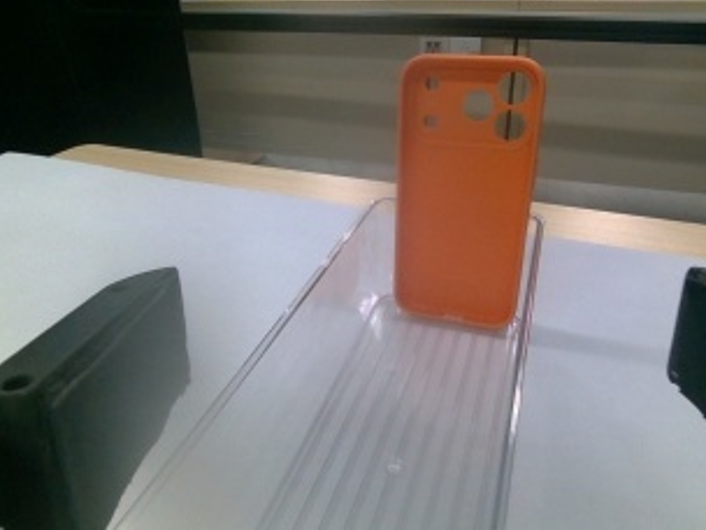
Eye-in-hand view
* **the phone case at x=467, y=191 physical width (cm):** 7
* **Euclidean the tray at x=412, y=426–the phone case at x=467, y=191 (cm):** 13
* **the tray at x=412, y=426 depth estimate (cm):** 25
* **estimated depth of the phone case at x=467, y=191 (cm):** 28
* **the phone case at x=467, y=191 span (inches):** 6
